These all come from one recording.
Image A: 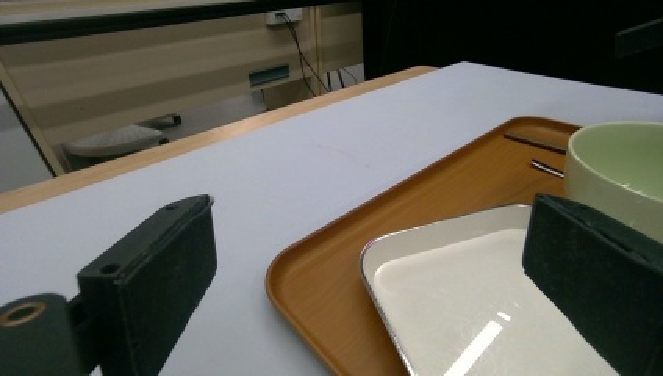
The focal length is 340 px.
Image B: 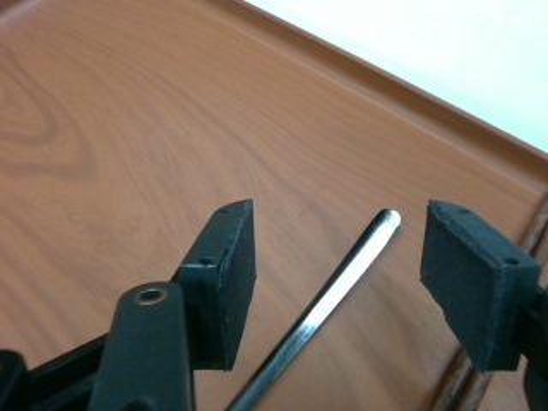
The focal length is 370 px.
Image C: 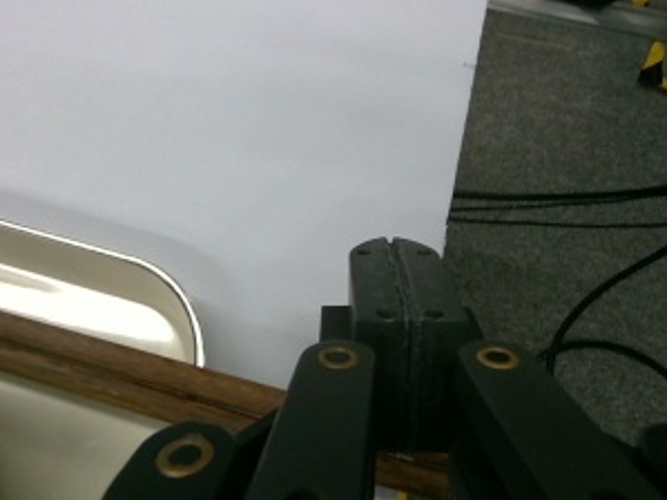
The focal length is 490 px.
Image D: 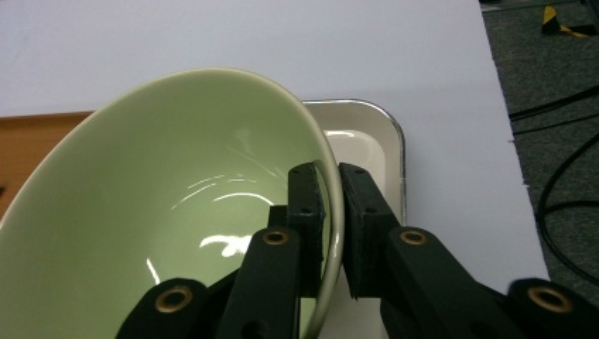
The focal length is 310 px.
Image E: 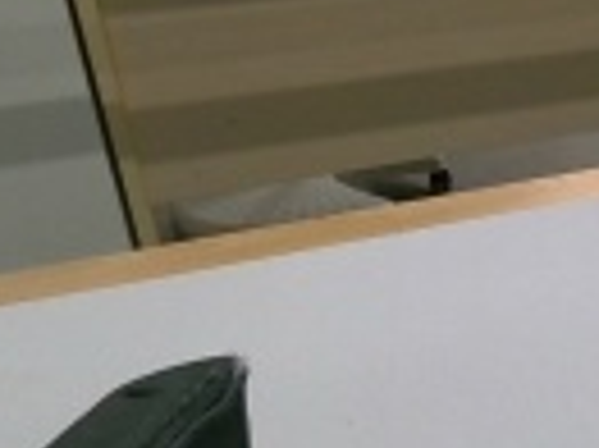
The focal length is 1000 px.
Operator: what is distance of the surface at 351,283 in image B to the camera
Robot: 13.8 centimeters
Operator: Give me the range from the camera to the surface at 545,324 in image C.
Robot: 76.9 centimeters
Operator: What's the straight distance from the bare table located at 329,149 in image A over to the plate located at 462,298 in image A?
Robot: 22.6 centimeters
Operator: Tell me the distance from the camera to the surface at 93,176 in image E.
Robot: 139.1 centimeters
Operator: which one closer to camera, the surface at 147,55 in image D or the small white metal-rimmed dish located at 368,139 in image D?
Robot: the small white metal-rimmed dish located at 368,139 in image D
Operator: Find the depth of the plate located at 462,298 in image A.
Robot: 20.3 centimeters
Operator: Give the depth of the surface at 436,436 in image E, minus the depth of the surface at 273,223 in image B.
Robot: 11.9 centimeters
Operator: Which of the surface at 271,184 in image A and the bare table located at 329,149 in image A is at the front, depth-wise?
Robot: the surface at 271,184 in image A
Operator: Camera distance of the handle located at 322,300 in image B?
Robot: 13.6 centimeters
